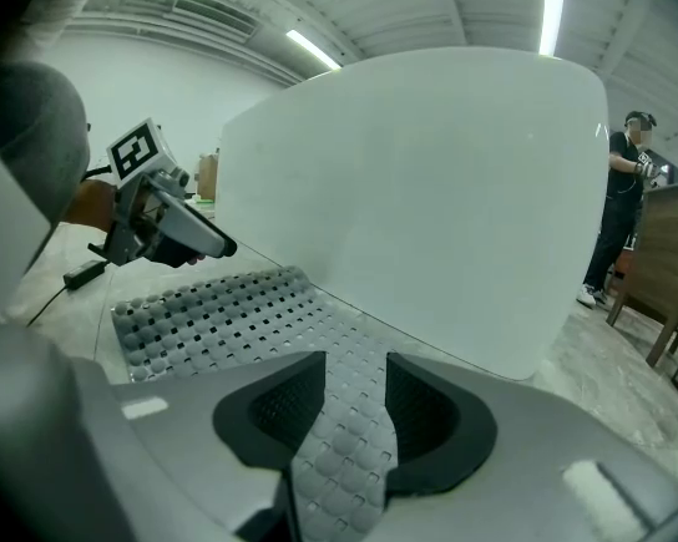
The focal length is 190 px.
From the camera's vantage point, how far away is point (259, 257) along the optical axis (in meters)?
0.629

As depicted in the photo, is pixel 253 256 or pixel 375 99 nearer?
pixel 375 99

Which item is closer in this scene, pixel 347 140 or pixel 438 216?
pixel 438 216

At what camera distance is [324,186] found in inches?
16.13

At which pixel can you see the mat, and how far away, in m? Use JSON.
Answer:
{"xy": [217, 308], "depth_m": 0.279}

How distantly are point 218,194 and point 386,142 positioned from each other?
2.978 feet

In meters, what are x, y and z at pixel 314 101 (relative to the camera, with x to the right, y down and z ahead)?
(-0.071, -0.426, 0.377)

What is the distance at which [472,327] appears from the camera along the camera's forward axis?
28.1 cm

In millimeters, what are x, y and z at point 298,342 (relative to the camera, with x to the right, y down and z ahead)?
(-63, 110, 283)

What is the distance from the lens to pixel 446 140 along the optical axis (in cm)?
24.1

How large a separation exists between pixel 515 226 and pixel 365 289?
11.85 inches

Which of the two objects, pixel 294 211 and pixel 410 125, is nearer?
pixel 410 125

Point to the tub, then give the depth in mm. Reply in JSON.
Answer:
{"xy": [455, 196], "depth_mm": 258}

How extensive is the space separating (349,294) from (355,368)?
193 mm

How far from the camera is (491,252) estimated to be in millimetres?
243

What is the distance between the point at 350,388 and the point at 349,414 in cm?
3.6

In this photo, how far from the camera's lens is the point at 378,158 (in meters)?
0.320

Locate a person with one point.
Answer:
[617, 219]

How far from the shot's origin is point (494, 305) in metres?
0.254

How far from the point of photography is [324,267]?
0.459 metres
